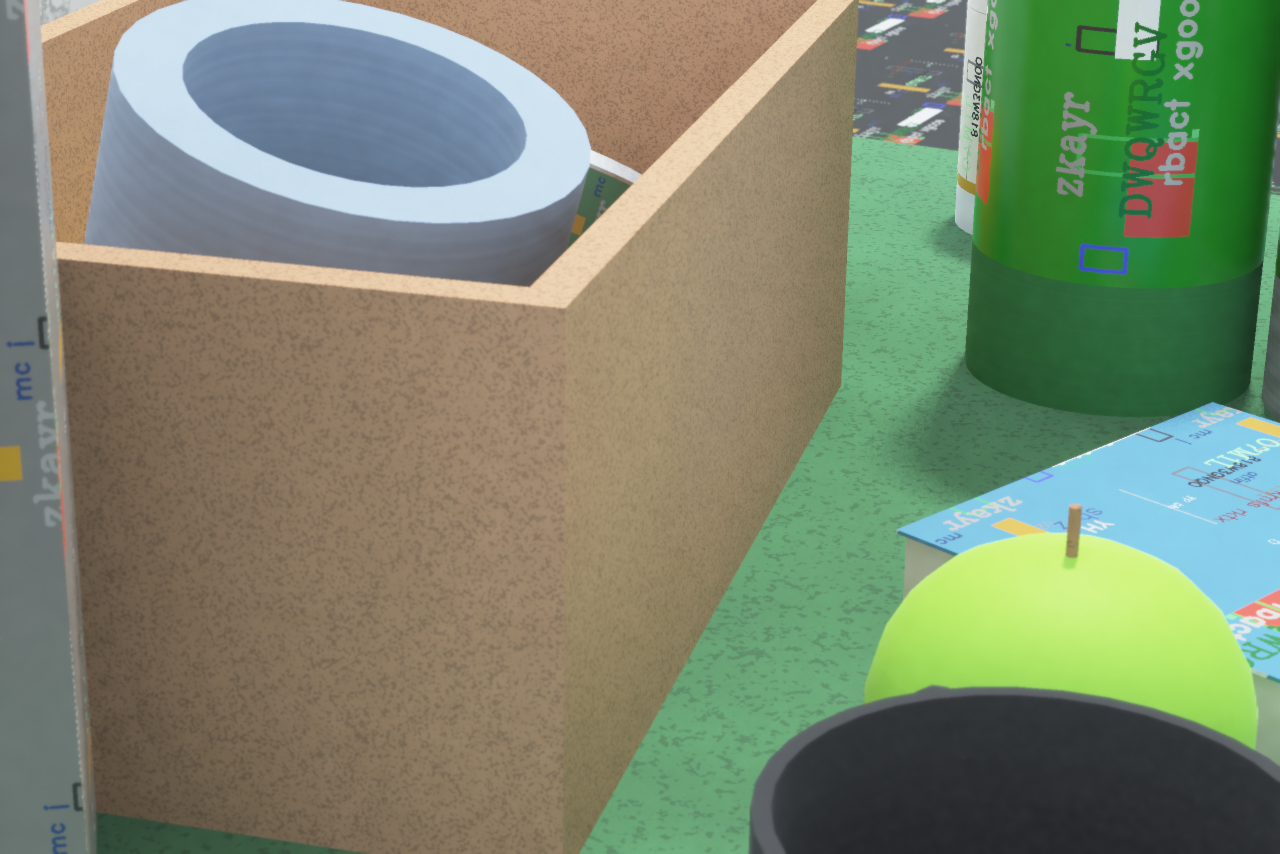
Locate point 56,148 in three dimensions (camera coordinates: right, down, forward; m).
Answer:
(-0.154, -0.074, 0.670)

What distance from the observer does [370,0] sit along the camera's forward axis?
759 millimetres

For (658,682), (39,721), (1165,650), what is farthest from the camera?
(658,682)

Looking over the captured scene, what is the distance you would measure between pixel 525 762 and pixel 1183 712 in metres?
0.13

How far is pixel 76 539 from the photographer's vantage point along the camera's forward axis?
19.68 inches

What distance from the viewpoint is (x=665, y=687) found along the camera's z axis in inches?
22.68

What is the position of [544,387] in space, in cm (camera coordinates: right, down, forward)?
(-1.8, -0.7, 46.6)

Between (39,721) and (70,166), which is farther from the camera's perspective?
(70,166)

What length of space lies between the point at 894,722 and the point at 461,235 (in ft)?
0.53

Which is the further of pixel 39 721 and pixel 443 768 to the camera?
pixel 443 768

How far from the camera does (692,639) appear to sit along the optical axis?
59.9 centimetres

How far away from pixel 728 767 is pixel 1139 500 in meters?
0.14

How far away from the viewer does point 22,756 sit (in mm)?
436

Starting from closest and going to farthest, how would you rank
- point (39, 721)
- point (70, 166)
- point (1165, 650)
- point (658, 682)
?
1. point (39, 721)
2. point (1165, 650)
3. point (658, 682)
4. point (70, 166)

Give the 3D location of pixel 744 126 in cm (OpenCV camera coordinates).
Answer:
(2.5, -7.0, 59.5)

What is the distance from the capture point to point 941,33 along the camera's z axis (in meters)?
4.15

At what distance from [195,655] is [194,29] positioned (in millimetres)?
145

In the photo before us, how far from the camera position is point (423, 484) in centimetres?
48.0

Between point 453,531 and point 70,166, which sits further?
point 70,166

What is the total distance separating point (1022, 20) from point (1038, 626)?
1.008 ft

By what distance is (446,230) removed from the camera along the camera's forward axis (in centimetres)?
51.7

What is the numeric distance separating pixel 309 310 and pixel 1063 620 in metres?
0.15

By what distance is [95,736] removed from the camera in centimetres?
52.0
